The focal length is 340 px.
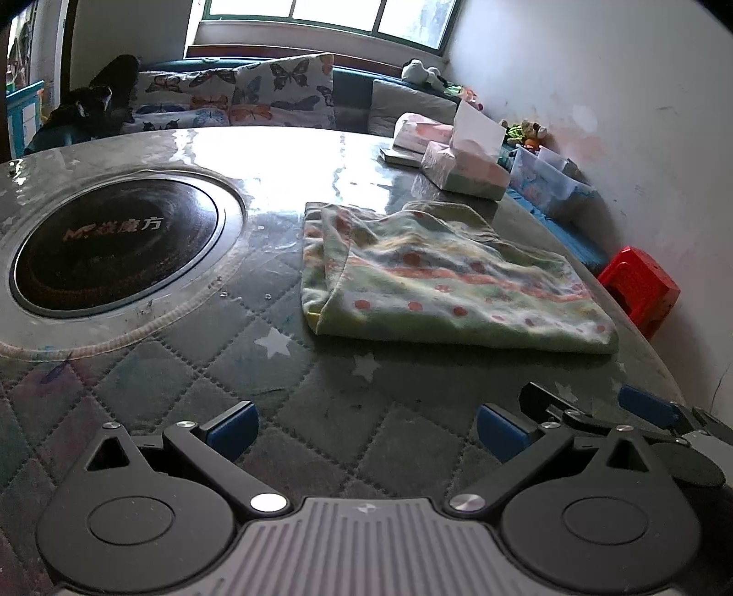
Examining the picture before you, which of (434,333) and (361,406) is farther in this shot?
(434,333)

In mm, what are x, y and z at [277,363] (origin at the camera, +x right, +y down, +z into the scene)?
(-57, 25, 205)

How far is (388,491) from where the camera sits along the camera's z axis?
0.165 m

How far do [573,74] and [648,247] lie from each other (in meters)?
1.142

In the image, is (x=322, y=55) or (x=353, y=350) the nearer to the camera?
(x=353, y=350)

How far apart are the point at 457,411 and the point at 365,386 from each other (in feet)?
0.207

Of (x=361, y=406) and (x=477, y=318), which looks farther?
(x=477, y=318)

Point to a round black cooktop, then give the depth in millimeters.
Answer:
(115, 250), 237 millimeters

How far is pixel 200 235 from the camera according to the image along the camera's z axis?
0.910 feet

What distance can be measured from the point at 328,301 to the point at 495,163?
425 mm

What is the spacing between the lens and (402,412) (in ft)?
0.665

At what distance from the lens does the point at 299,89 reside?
1.545 meters

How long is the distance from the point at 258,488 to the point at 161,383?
14.5 cm

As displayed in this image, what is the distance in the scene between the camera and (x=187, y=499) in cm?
5.6

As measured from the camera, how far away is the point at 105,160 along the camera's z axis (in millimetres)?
344

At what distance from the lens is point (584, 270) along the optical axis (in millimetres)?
444

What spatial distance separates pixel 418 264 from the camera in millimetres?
282

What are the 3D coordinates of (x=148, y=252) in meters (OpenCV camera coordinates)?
(-0.193, -0.061, 0.247)
